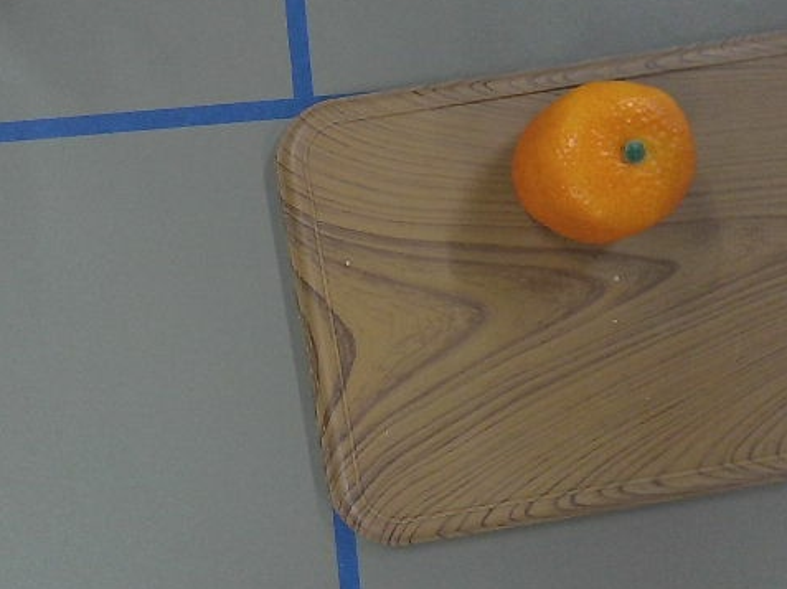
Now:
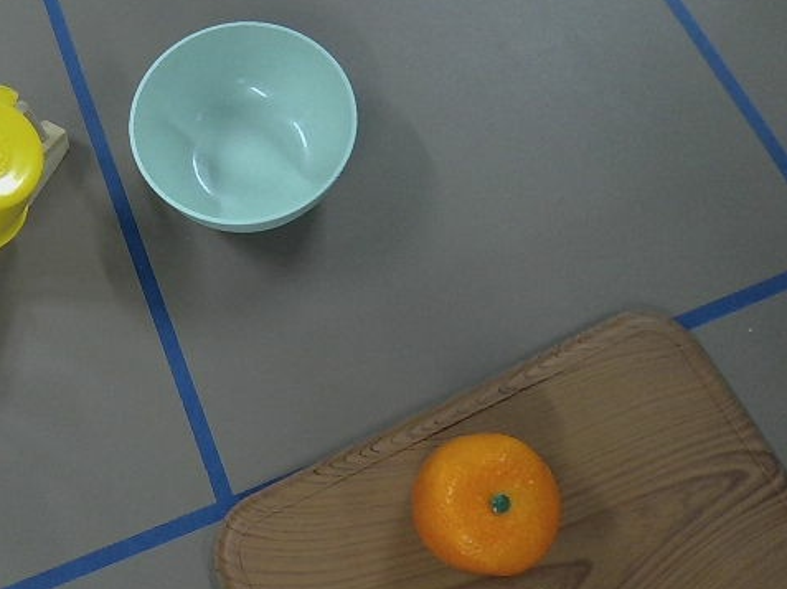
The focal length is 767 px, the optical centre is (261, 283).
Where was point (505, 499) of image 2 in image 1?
[642, 148]
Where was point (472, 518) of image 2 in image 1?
[596, 159]
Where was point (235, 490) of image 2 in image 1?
[316, 92]
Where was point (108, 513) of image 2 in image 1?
[171, 74]
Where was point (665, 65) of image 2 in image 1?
out of view
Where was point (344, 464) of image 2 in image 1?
[449, 92]
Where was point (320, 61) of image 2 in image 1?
out of view
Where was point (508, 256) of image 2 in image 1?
out of view
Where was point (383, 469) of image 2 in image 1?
[491, 109]
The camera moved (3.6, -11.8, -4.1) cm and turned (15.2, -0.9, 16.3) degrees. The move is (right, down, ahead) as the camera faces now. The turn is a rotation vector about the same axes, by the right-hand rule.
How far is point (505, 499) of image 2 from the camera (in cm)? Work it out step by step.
Match in image 1: (642, 148)
Lens distortion: small
With the camera's turn undone = (642, 148) rotated by (-15.2, 0.9, -16.3) degrees = (622, 249)
Shift in y = 249 − 499 = -250 px
Pixels from centre = 249 − 283 = -34 px
Depth = (focal length × move down − pixels from centre × move ahead) ÷ shift = (767 × (-11.8) − (-34) × (-4.1)) ÷ (-250) = (-9050.6 − 139.4) ÷ (-250) = -9190 ÷ (-250) = 36.8 cm
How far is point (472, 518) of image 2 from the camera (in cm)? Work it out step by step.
Match in image 1: (596, 159)
Lens distortion: small
With the camera's turn undone = (596, 159) rotated by (-15.2, 0.9, -16.3) degrees = (583, 272)
Shift in y = 272 − 518 = -246 px
Pixels from centre = 272 − 283 = -11 px
Depth = (focal length × move down − pixels from centre × move ahead) ÷ shift = (767 × (-11.8) − (-11) × (-4.1)) ÷ (-246) = (-9050.6 − 45.1) ÷ (-246) = -9095.7 ÷ (-246) = 37.0 cm
